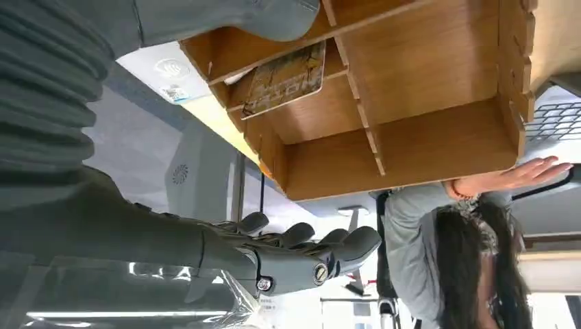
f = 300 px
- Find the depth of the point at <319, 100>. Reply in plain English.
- It's about 0.265 metres away.
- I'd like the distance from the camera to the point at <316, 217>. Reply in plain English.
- I'd estimate 4.238 metres.
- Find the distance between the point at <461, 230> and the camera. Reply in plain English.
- That's 0.777 metres.
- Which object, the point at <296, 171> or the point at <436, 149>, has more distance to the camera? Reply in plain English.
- The point at <296, 171> sits farther back.
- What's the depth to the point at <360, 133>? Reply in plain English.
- About 0.283 metres.
